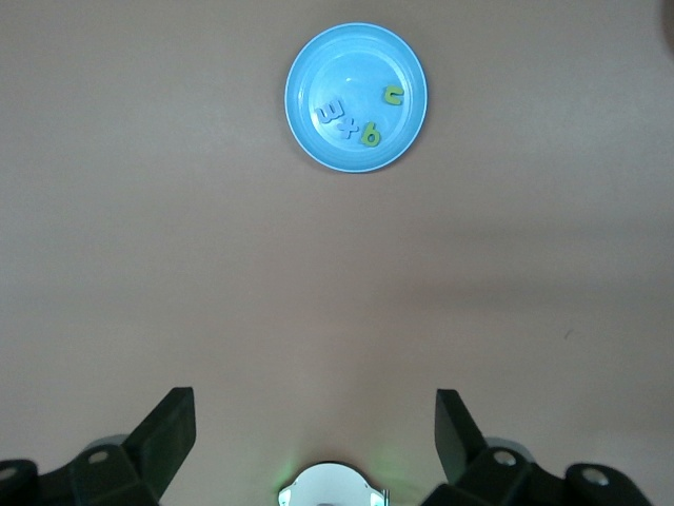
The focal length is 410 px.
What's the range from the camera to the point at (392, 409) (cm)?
69.0 centimetres from the camera.

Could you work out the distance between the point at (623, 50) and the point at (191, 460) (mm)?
946 millimetres or so.

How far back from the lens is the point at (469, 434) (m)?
Estimated at 0.117 metres.

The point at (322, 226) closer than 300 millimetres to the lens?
no

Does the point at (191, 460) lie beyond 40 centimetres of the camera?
yes

